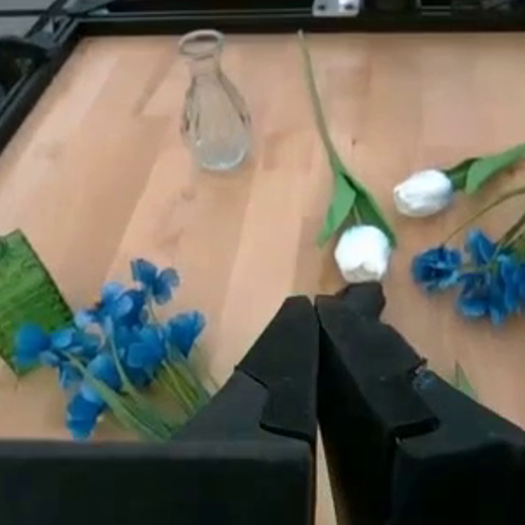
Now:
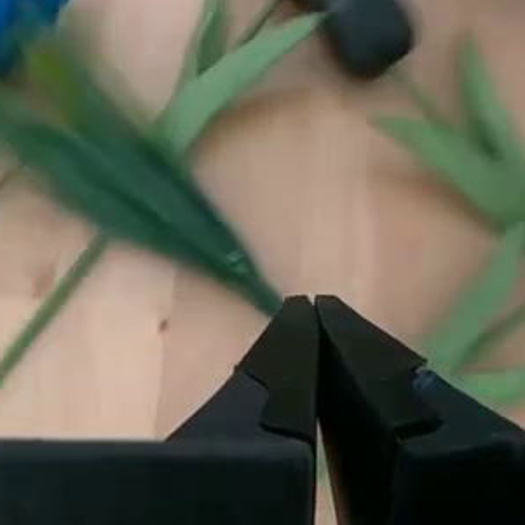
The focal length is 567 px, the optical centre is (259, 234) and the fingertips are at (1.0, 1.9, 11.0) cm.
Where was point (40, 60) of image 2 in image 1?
[177, 377]
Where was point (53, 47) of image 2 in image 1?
[184, 370]
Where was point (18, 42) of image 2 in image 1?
[164, 365]
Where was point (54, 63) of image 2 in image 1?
[185, 380]
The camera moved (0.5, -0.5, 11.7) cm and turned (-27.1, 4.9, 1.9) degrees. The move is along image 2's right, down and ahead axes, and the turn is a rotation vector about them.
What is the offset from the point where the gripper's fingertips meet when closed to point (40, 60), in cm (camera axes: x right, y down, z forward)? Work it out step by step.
Match in image 1: (177, 377)
Lens distortion: small
Without the rotation = (177, 377) rotated by (27.1, -4.9, -1.9) degrees = (127, 107)
Disparity in x = 127 − 40 = 87 px
Pixels from centre = 127 − 259 = -132 px
Depth = (focal length × move right − pixels from centre × move ahead) ÷ disparity = (567 × 0.5 − (-132) × 11.7) ÷ 87 = (283.5 − (-1544.4)) ÷ 87 = 1827.9 ÷ 87 = 21.0 cm
Right of the camera = (x − centre x) × depth ÷ focal length = (40 − 259) × 21.0 ÷ 567 = -8.1 cm
Down from the camera = (y − centre y) × depth ÷ focal length = (60 − 234) × 21.0 ÷ 567 = -6.4 cm
Offset = (right, down, depth) − fingertips = (-8.1, -6.4, 21.0) − (1.0, 1.9, 11.0) = (-9.1, -8.3, 10.0) cm
If I closed now, would that point be between the fingertips? no
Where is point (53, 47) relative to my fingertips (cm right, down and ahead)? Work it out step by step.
Match in image 1: (184, 370)
Lens distortion: small
Without the rotation = (184, 370) rotated by (27.1, -4.9, -1.9) degrees = (133, 100)
Disparity in x = 133 − 53 = 80 px
Pixels from centre = 133 − 259 = -126 px
Depth = (focal length × move right − pixels from centre × move ahead) ÷ disparity = (567 × 0.5 − (-126) × 11.7) ÷ 80 = (283.5 − (-1474.2)) ÷ 80 = 1757.7 ÷ 80 = 22.0 cm
Right of the camera = (x − centre x) × depth ÷ focal length = (53 − 259) × 22.0 ÷ 567 = -8.0 cm
Down from the camera = (y − centre y) × depth ÷ focal length = (47 − 234) × 22.0 ÷ 567 = -7.3 cm
Offset = (right, down, depth) − fingertips = (-8.0, -7.3, 22.0) − (1.0, 1.9, 11.0) = (-9.0, -9.2, 11.0) cm
If I closed now, would that point be between the fingertips? no
